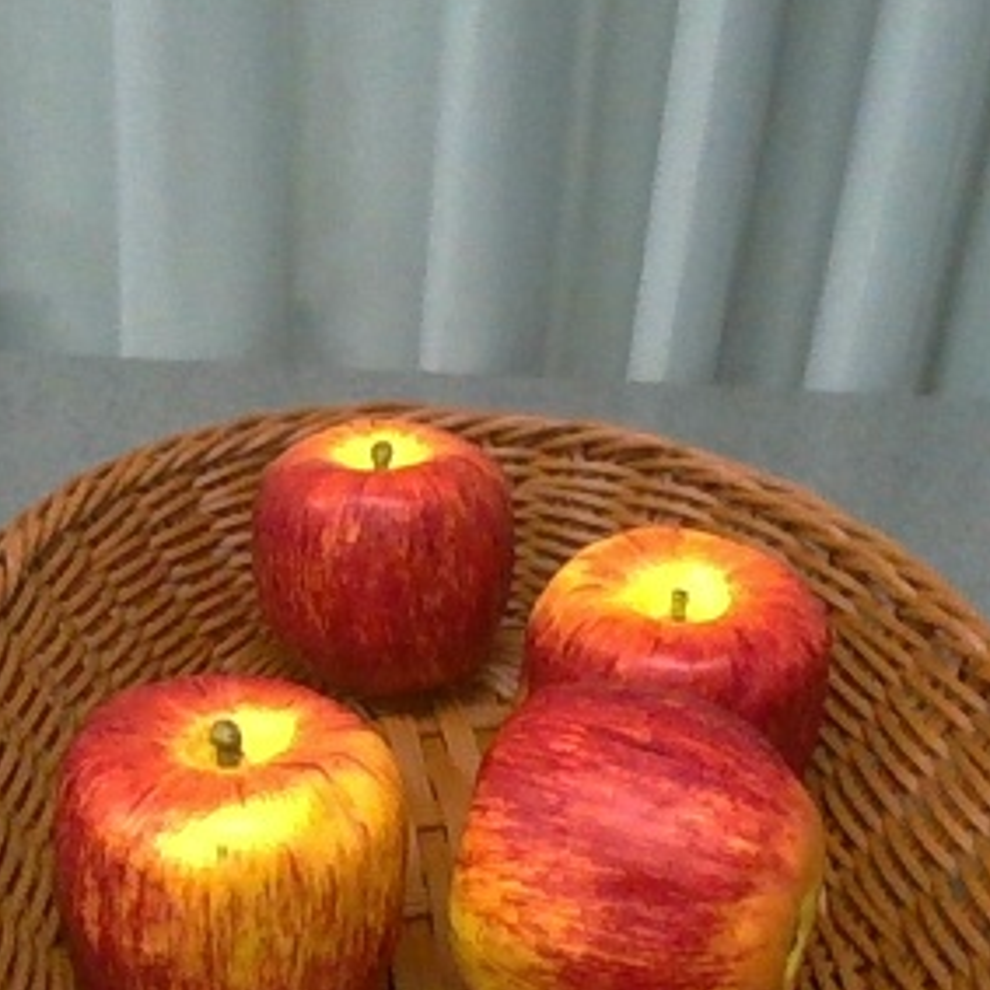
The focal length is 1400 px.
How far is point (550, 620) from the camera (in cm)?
31.8
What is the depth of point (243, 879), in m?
0.236
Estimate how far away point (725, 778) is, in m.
0.244
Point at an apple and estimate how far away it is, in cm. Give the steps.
Pixel: (225, 865)
Opposite edges: (57, 876), (404, 876)
Size in pixels = 404 - 57 = 347 px
Actual size ~ 6.2 cm
Distance from the camera = focal length * actual size / size in pixels = 1400 * 6.2 / 347 = 25.0 cm
